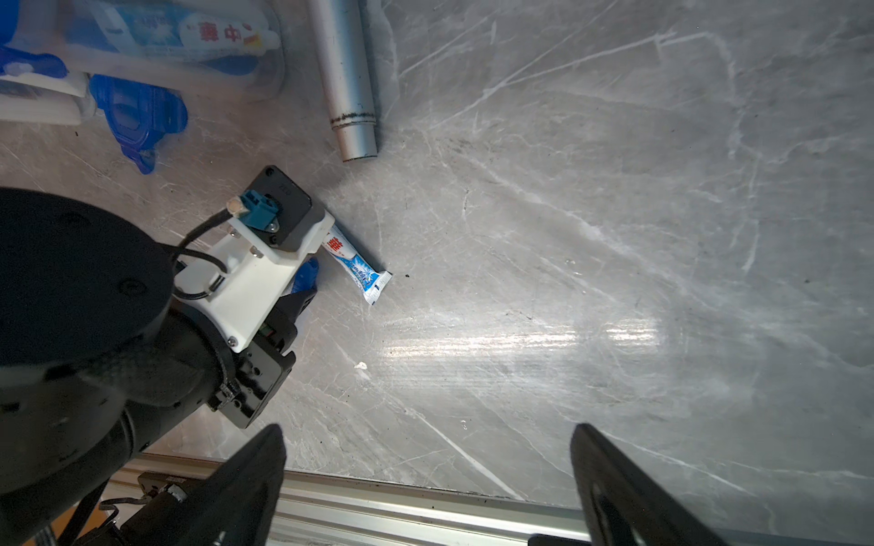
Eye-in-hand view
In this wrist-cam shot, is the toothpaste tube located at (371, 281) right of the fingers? no
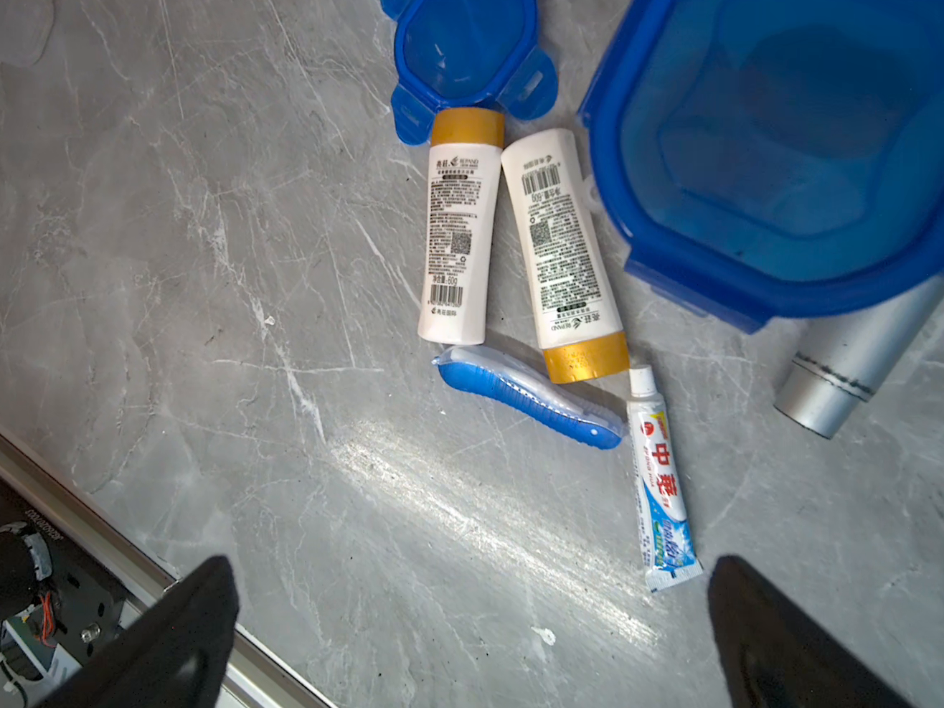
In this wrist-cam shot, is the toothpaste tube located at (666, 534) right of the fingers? yes
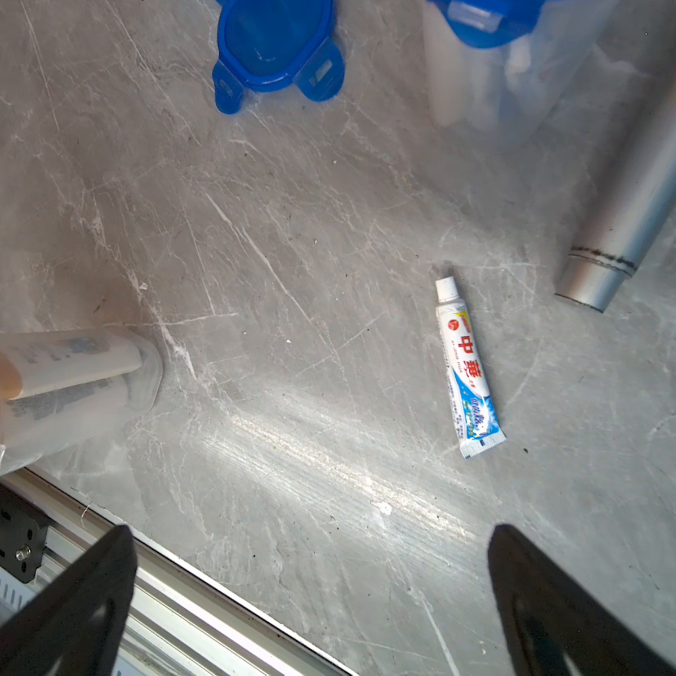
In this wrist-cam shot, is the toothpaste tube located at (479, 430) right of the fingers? yes
